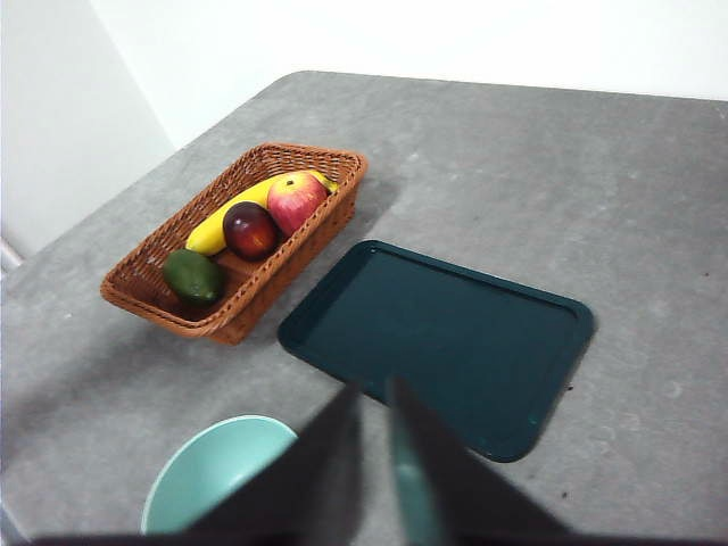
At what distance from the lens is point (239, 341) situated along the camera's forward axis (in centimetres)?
53.3

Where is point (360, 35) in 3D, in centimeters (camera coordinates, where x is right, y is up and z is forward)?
(-2.3, 41.3, 90.1)

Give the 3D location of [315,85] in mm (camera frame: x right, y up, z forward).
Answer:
(-108, 349, 966)

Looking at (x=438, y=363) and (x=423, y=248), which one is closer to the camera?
(x=438, y=363)

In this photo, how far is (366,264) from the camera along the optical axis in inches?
22.39

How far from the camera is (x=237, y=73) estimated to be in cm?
111.0

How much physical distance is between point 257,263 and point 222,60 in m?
0.698

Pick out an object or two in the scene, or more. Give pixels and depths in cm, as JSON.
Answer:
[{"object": "banana", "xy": [215, 226], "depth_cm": 60.9}, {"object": "avocado", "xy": [192, 275], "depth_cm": 55.5}, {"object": "dark maroon fruit", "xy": [249, 229], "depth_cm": 57.2}, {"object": "dark green tray", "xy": [444, 341], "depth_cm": 46.8}, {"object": "red-orange apple", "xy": [295, 201], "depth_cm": 57.4}, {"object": "gray table", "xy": [592, 170], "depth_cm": 59.9}]

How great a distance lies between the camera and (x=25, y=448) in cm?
49.9

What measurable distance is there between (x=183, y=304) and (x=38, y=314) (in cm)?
22.1

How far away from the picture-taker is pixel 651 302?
452 millimetres

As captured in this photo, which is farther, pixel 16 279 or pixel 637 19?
pixel 16 279

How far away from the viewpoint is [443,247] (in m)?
0.566

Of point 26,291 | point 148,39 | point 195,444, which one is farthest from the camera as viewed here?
point 148,39

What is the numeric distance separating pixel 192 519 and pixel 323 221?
319 millimetres

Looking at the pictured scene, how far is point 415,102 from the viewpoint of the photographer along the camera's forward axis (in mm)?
821

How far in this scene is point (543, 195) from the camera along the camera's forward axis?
588 millimetres

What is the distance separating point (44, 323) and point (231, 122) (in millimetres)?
477
